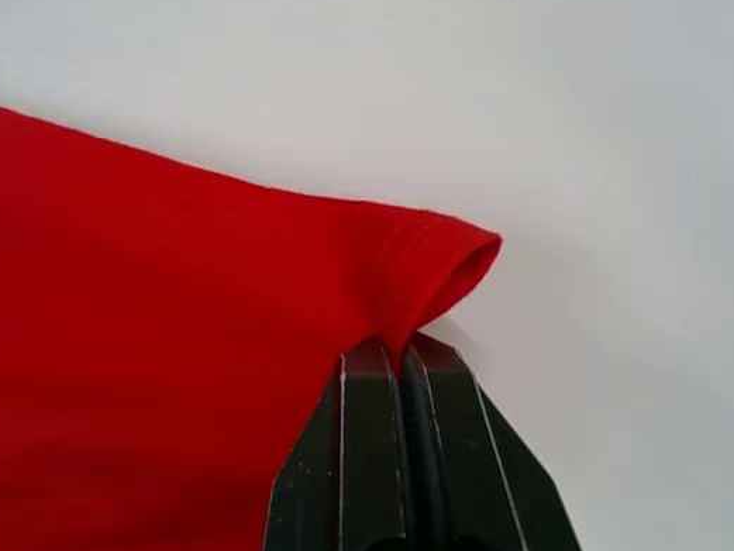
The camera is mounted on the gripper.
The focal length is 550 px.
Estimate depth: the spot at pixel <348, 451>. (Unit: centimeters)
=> The camera is 6.2 centimeters from the spot at pixel <348, 451>.
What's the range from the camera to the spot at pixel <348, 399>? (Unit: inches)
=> 2.7 inches, roughly.
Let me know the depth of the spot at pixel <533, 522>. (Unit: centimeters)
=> Depth: 5.7 centimeters.
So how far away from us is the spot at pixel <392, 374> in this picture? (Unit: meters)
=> 0.075 meters, roughly.
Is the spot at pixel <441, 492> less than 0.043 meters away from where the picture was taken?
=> nope
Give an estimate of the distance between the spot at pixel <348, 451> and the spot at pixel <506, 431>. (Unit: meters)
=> Looks like 0.019 meters.
